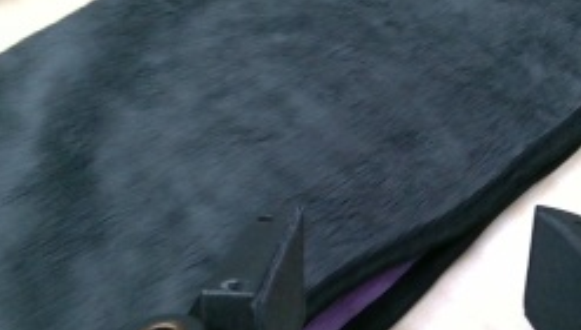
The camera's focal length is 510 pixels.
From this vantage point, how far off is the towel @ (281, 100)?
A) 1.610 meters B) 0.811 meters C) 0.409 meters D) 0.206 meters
D) 0.206 meters
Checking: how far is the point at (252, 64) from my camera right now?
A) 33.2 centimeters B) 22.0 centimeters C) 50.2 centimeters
B) 22.0 centimeters
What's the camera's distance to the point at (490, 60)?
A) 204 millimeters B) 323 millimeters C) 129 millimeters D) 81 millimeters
A) 204 millimeters
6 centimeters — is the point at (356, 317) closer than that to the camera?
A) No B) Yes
A) No
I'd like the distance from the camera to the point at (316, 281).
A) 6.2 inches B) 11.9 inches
A) 6.2 inches
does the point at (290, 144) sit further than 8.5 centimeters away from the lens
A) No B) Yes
B) Yes
